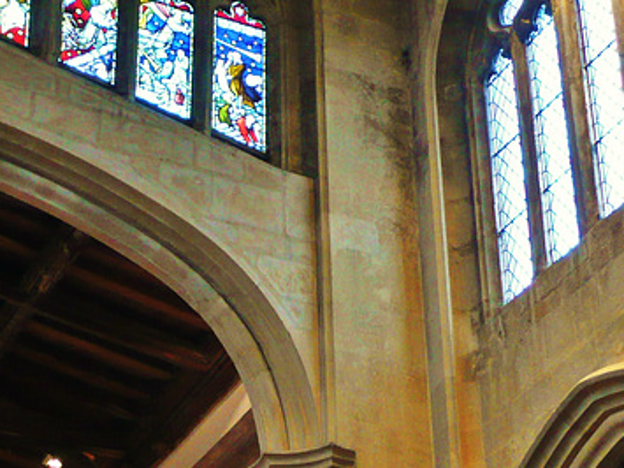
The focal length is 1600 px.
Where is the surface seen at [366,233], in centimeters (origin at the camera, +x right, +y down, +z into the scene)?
(31, -1, 913)

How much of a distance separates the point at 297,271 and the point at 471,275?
3.21ft

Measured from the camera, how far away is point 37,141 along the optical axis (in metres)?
8.48

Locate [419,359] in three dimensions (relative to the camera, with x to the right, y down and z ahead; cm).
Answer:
(59, 70, 892)

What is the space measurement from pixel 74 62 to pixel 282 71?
1.37 metres

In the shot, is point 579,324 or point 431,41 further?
point 431,41

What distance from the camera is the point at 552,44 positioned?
8.86 m

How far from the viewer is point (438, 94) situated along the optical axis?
9497mm

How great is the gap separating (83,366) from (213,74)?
155 inches

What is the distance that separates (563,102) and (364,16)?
177 centimetres

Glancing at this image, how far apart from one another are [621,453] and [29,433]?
20.0 ft

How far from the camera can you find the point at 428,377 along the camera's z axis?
29.1 ft

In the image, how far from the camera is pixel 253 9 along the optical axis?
9.90 metres

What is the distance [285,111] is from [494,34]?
1.32 m

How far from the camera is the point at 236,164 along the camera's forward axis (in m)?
9.10

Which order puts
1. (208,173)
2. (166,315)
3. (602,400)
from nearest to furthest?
(602,400) → (208,173) → (166,315)

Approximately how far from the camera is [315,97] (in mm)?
9526

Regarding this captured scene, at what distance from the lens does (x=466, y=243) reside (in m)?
9.12

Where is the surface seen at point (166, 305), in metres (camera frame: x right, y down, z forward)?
(-1.03, 0.50, 11.38)

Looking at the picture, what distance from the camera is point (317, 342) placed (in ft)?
28.8

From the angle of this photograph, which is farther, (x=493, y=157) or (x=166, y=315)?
(x=166, y=315)

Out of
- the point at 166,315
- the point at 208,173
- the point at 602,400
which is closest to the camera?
the point at 602,400

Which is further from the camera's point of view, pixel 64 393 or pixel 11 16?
pixel 64 393
